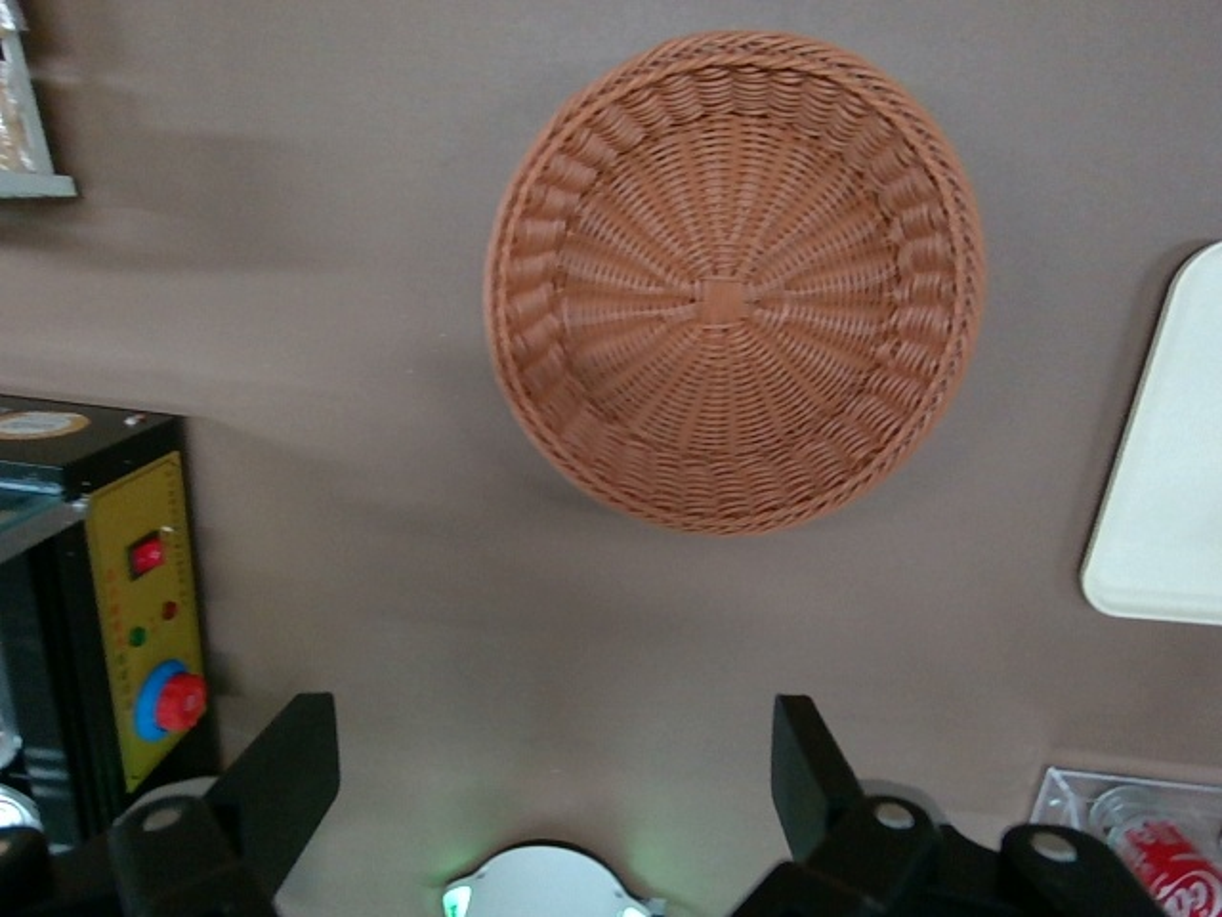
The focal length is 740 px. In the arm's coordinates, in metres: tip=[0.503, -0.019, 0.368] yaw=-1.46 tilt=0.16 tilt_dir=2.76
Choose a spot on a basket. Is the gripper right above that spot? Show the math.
Basket: pixel (736, 501)
Spot straight below the gripper: (635, 385)
Gap right in the picture ≈ 0.069 m
Gap up in the picture ≈ -0.074 m
Picture right, in the arm's axes = (cos(yaw), sin(yaw)) = (cos(-1.46), sin(-1.46)) = (0.111, -0.994)
Picture up, in the arm's axes = (-sin(yaw), cos(yaw)) = (0.994, 0.111)
Move = gap right × picture right + gap up × picture up = 0.069 × (0.111, -0.994) + (-0.074) × (0.994, 0.111) = (-0.066, -0.077) m
Goal = tip + move = (0.503, -0.019) + (-0.066, -0.077) = (0.437, -0.096) m
Distance to move = √((-0.066)² + (-0.077)²) = 0.101 m
Lined up (within 0.02 m)? 0.101 ≥ 0.02, so no
